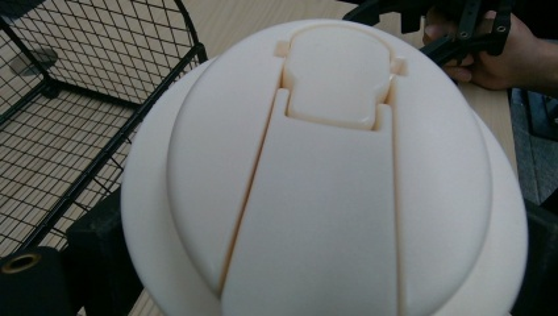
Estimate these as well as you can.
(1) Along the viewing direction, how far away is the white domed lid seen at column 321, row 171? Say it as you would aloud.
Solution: Fifty-three millimetres.
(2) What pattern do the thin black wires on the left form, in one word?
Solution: Grid
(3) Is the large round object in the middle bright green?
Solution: No, it is white or cream.
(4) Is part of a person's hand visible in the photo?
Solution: Yes, part of a hand is visible at the upper right.
